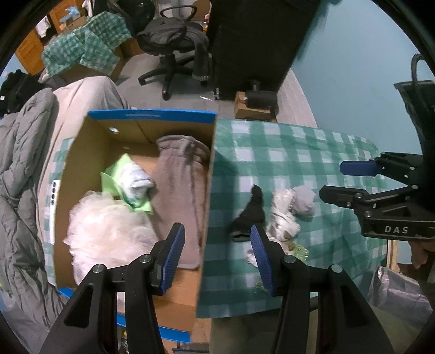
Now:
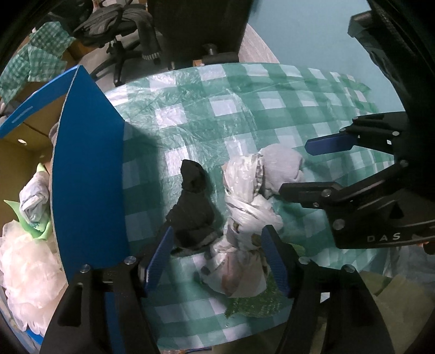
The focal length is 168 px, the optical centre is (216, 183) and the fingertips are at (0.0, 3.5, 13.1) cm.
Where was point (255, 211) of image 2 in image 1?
[288, 219]
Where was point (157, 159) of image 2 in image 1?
[233, 180]
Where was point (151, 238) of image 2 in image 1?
[221, 227]
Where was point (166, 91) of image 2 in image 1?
[242, 135]
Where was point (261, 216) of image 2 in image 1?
[290, 222]
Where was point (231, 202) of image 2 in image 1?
[275, 212]
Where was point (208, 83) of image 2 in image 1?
[269, 137]
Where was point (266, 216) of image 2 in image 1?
[293, 223]
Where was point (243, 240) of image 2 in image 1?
[280, 233]
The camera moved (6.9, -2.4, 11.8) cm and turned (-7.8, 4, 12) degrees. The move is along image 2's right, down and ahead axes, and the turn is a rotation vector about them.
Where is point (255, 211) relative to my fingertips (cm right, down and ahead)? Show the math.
In image 1: (288, 219)
Lens distortion: too large to triangulate
Depth ~ 13.5 cm
Right of the camera = (x - centre x) * depth / focal length = (255 - 216) * 13.5 / 168 = 3.1 cm
Down from the camera = (y - centre y) * depth / focal length = (211 - 183) * 13.5 / 168 = 2.2 cm
Offset = (right, down, depth) - fingertips = (3.1, 2.2, 13.5) - (0.0, 3.5, 13.1) = (3.1, -1.3, 0.4) cm
Is that point where the fingertips would close? maybe
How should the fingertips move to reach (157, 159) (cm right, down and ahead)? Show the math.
In image 1: (233, 180)
Lens distortion: too large to triangulate
Depth ~ 17.2 cm
Right of the camera ~ -6.5 cm
Down from the camera ~ -2.6 cm
Offset = (right, down, depth) - fingertips = (-6.5, -2.6, 17.2) - (0.0, 3.5, 13.1) = (-6.5, -6.1, 4.1) cm
Is that point where the fingertips would close? no
